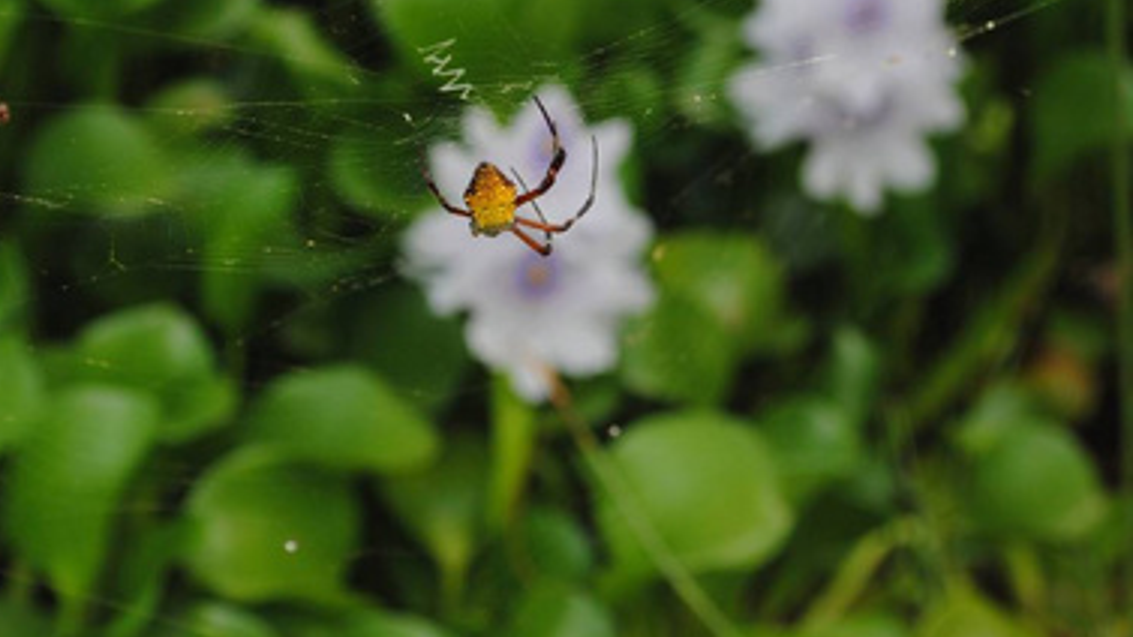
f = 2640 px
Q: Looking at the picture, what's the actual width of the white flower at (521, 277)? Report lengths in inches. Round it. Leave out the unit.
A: 3
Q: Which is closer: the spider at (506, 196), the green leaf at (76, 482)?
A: spider
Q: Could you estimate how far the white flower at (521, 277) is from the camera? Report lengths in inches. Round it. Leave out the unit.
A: 34
